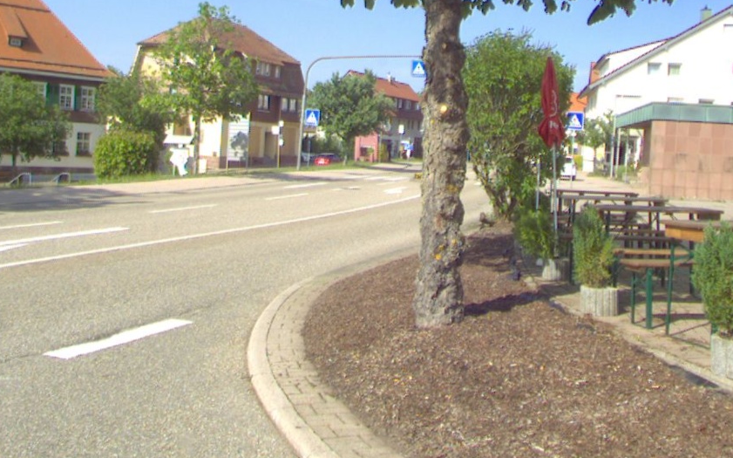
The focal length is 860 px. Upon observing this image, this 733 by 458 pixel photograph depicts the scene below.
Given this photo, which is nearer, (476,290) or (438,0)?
(438,0)

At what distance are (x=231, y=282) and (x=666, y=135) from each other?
2641 cm

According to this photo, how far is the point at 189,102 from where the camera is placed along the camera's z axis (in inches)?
1255

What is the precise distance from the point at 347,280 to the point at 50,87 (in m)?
61.9

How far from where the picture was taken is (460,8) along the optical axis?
21.3 ft

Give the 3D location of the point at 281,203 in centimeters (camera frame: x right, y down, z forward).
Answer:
(-226, -66, 2254)

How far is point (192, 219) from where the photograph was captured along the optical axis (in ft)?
55.7

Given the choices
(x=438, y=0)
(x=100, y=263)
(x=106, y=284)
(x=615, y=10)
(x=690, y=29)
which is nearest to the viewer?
(x=438, y=0)

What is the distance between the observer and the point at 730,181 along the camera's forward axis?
1277 inches

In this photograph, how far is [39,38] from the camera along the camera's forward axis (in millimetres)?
66089

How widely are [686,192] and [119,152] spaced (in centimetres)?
2183

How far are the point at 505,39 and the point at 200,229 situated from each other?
6.69m

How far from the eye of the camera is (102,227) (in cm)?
1473

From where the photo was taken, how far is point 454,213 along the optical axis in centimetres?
645

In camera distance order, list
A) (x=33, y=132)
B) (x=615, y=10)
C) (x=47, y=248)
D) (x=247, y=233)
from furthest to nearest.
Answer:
(x=33, y=132) > (x=247, y=233) > (x=47, y=248) > (x=615, y=10)

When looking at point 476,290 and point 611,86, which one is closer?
point 476,290

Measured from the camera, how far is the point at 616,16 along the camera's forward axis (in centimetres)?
727

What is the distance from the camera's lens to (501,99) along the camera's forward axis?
17.9 meters

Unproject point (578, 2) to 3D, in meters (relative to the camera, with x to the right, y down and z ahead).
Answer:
(2.35, -2.43, 9.49)

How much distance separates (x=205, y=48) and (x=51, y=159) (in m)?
38.7

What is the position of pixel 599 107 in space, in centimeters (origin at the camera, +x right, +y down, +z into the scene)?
(1792, -909, 6676)

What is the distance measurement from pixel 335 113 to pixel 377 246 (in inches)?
1646

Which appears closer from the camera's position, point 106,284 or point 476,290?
point 476,290
